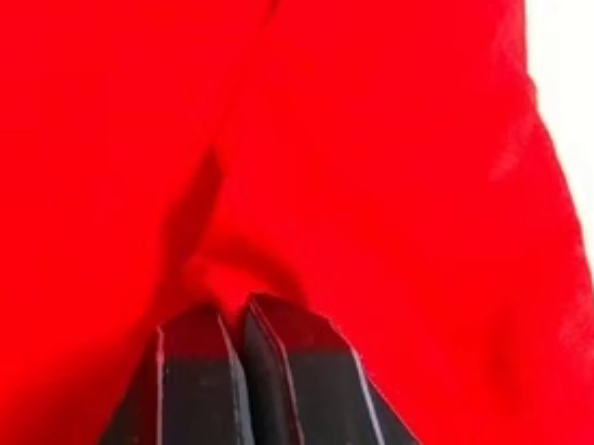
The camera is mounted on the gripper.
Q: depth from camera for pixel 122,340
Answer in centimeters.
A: 9.8 centimeters.
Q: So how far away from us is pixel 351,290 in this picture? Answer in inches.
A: 4.0 inches.
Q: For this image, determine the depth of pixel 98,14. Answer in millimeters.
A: 113 millimeters.
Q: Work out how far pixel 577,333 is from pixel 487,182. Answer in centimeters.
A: 2.2 centimeters.
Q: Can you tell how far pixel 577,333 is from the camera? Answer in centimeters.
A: 11.0 centimeters.
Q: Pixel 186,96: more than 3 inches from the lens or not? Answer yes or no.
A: Yes.
